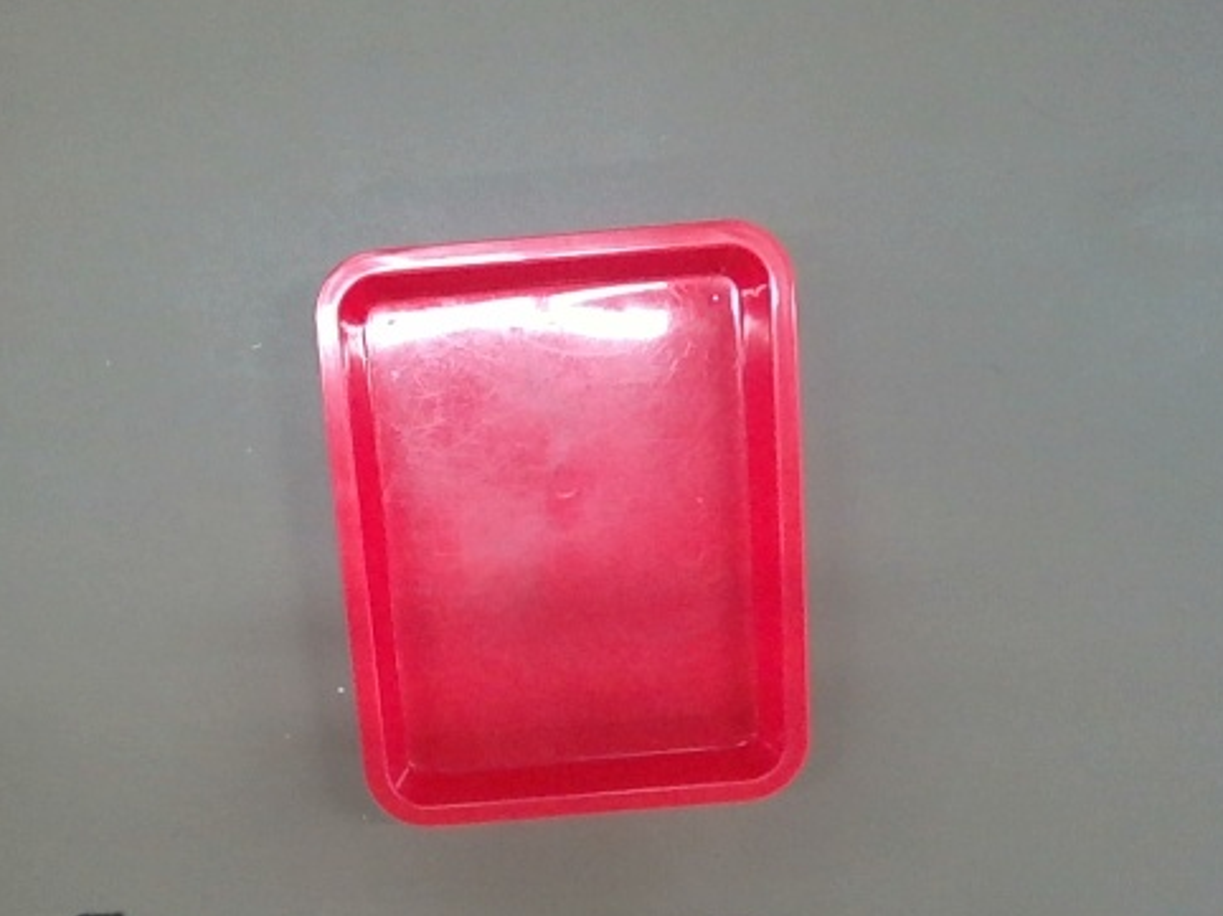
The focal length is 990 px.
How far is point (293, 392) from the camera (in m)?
0.57
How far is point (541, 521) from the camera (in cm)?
58.7
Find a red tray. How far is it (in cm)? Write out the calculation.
Position in the image: (567, 414)
Opposite edges: (549, 239), (600, 810)
Size in pixels = sqrt((600 - 549)^2 + (810 - 239)^2) = 573 px
True size: about 32.9 cm
Depth = focal length * true size / size in pixels = 990 * 32.9 / 573 = 56.8 cm
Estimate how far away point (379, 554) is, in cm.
58.1
